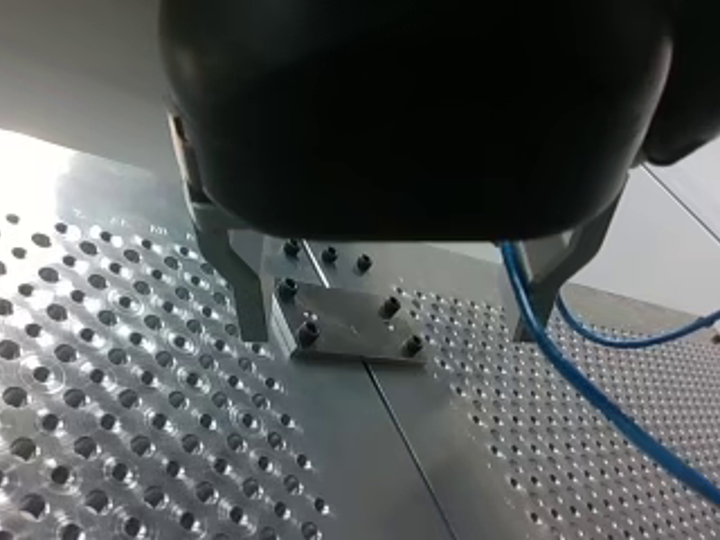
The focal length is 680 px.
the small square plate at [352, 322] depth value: 37 cm.
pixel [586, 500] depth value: 40 cm.
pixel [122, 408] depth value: 25 cm.
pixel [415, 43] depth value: 7 cm.
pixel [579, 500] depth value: 39 cm.
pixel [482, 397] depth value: 41 cm.
